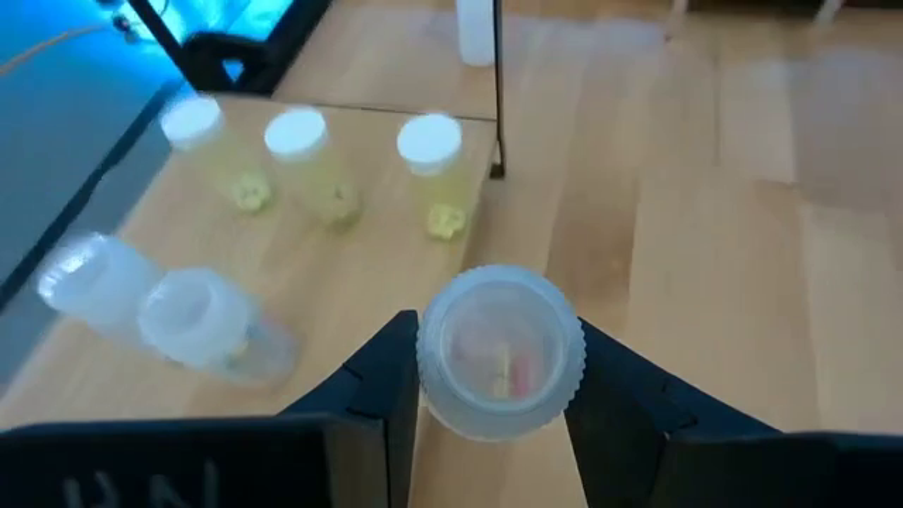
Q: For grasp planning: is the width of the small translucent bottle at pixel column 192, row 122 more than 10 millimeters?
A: yep
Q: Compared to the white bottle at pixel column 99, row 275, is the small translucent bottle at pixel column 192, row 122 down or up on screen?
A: up
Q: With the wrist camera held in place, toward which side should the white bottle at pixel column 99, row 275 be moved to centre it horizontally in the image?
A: right
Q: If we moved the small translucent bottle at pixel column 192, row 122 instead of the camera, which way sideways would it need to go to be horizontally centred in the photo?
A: right
